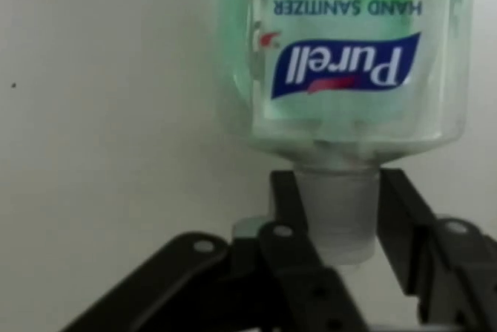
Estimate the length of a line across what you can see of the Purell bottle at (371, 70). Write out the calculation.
Physical size ≈ 6.5 cm
Endpoints: (223, 70), (467, 70)
Apparent size = 467 - 223 = 244 px
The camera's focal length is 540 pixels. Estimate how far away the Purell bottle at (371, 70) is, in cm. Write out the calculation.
Distance = focal length * physical size / apparent size = 540 * 6.5 / 244 = 14.4 cm
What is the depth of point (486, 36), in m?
0.187
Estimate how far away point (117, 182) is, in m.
0.199
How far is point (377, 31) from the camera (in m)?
0.135
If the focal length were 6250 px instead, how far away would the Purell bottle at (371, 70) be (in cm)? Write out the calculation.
Distance = focal length * physical size / apparent size = 6250 * 6.5 / 244 = 166.5 cm
